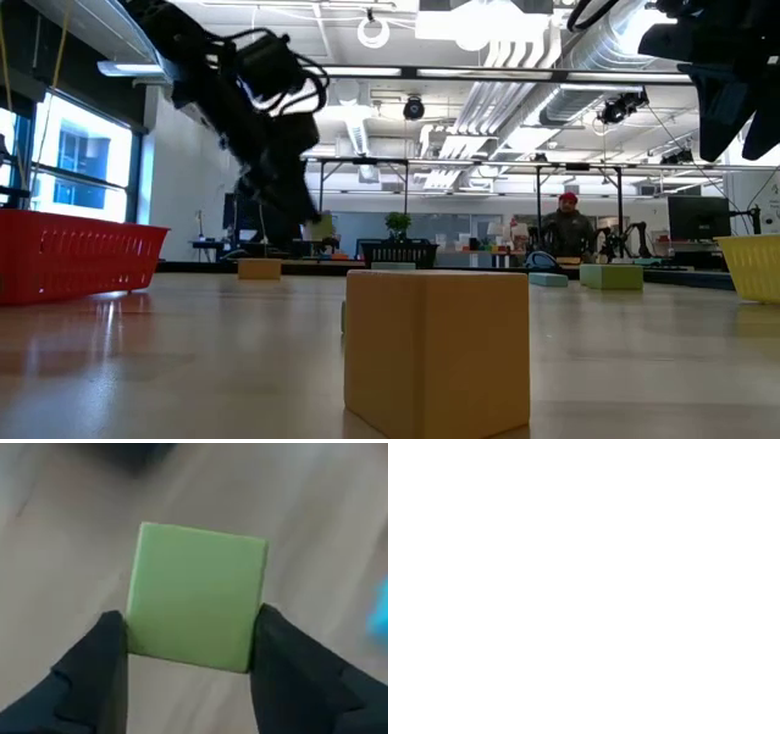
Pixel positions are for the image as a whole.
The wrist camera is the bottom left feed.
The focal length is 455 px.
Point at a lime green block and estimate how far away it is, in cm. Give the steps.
Position in the image: (196, 597)
Opposite edges: (184, 663), (204, 530)
Size in the image = sqrt((204 - 184)**2 + (663 - 530)**2) = 134 px
True size ~ 2.9 cm
Depth = focal length * true size / size in the image = 455 * 2.9 / 134 = 9.8 cm
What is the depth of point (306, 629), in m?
0.20
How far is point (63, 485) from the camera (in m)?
0.21
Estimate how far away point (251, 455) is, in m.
0.22
